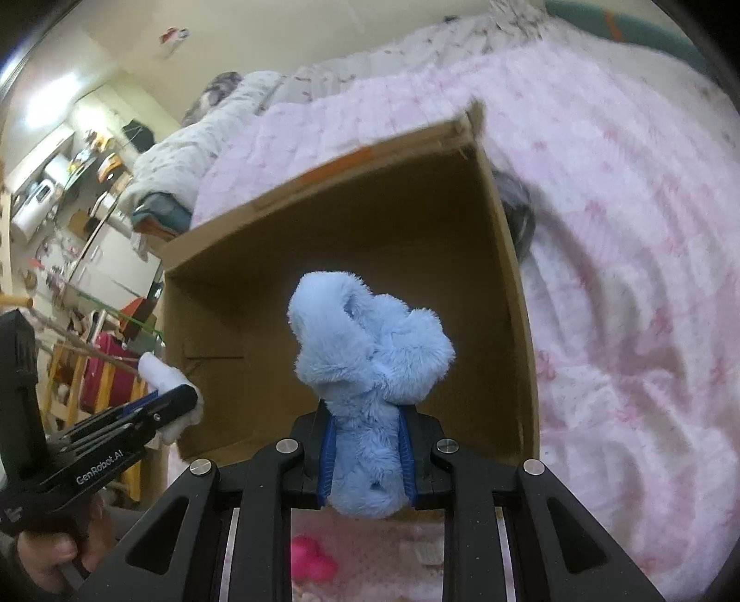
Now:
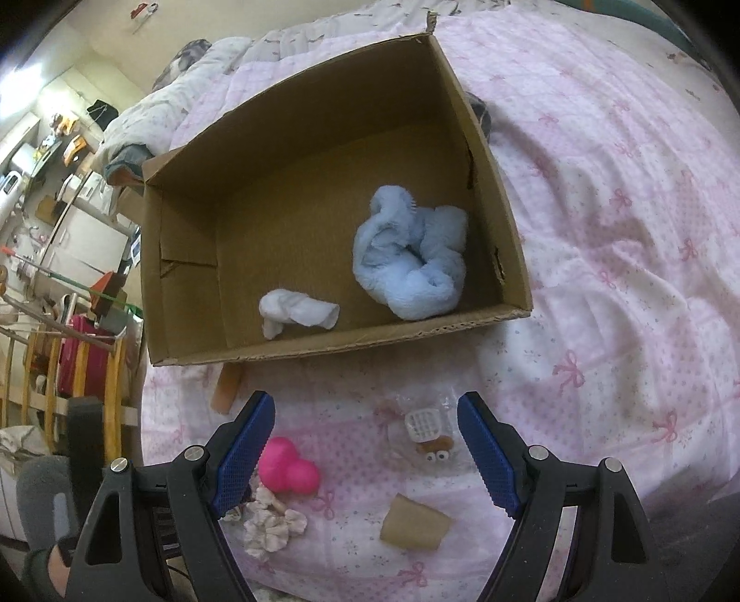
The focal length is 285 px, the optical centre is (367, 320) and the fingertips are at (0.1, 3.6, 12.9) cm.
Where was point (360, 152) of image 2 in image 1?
[392, 260]
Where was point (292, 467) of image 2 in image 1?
[312, 564]
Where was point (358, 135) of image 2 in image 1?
[390, 239]
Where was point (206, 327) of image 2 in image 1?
[234, 422]
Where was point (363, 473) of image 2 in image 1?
[374, 573]
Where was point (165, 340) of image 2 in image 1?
[193, 437]
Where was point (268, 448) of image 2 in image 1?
[292, 547]
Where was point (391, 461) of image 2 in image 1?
[399, 569]
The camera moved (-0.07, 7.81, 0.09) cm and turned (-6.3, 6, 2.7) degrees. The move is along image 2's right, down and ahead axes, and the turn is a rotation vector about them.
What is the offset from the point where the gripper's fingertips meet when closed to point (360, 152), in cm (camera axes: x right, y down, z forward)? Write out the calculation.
In image 1: (392, 260)
Lens distortion: too large to triangulate
Depth ≈ 22.7 cm
Right of the camera ≈ -0.6 cm
Down from the camera ≈ -15.3 cm
From the fingertips = (right, down, depth) - fingertips = (-0.6, -15.3, 22.7) - (0.1, 3.6, 12.9) = (-0.7, -18.9, 9.8) cm
Would the fingertips close on that exact spot? no
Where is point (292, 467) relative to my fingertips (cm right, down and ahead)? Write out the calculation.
In image 1: (312, 564)
Lens distortion: too large to triangulate
Depth ≈ 18.2 cm
Right of the camera ≈ -5.5 cm
Down from the camera ≈ 10.6 cm
From the fingertips = (right, down, depth) - fingertips = (-5.5, 10.6, 18.2) - (0.1, 3.6, 12.9) = (-5.6, 7.0, 5.3) cm
Would the fingertips close on that exact spot? no
